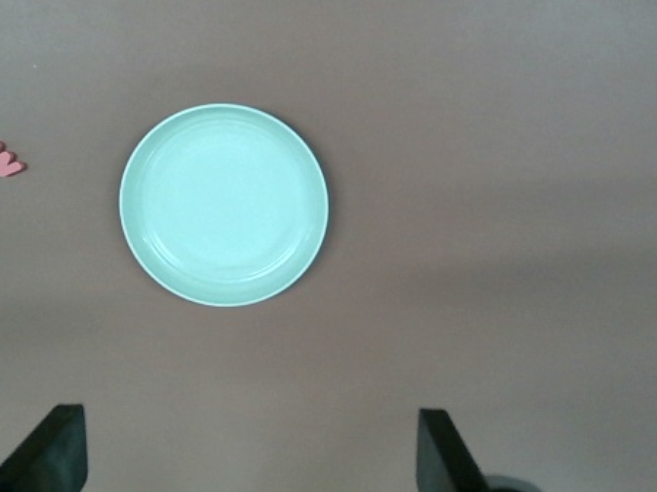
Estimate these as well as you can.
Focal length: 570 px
Q: Pick the farther one: the spot at pixel (x=323, y=405) or the spot at pixel (x=32, y=478).
A: spot at pixel (x=323, y=405)
Q: From this vantage point, how far off is the spot at pixel (x=298, y=491) (centimetres)? Number only.
A: 65.6
Q: The spot at pixel (x=139, y=13) is how far from the camera (centimetres)? Number only.
A: 49.8
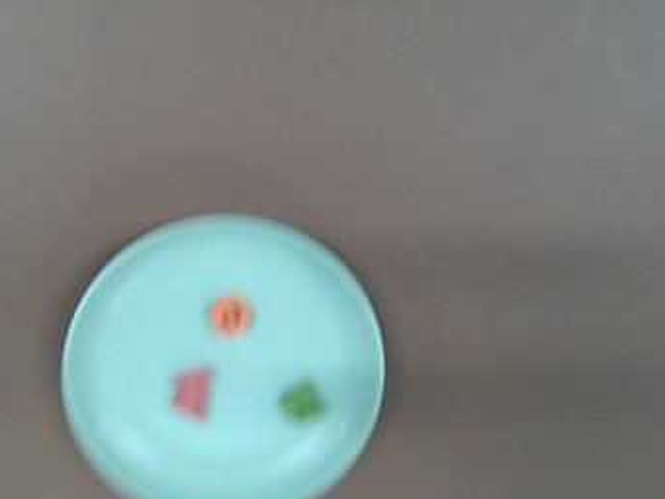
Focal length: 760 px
Q: From this vantage point, how far off is the spot at pixel (x=427, y=34) (centimetres)? Number only.
A: 46.5
Q: The spot at pixel (x=130, y=290) is how far from the camera (centimetres)? Number only.
A: 46.0
